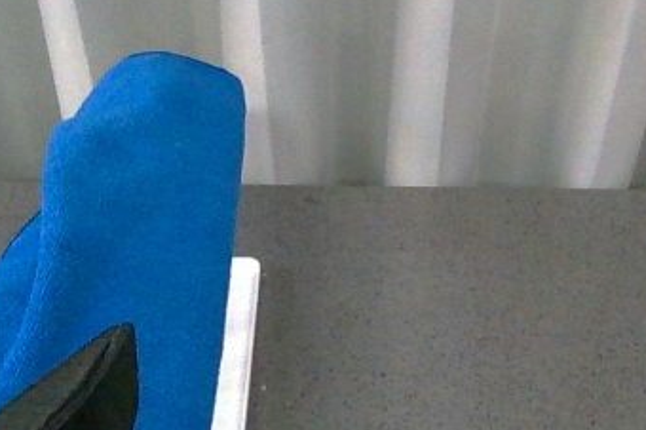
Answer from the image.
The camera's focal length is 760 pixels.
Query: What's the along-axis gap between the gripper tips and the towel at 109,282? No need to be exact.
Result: Still 7 inches.
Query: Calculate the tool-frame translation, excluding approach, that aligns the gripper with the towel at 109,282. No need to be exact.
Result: Shift 5 inches left and 5 inches down.
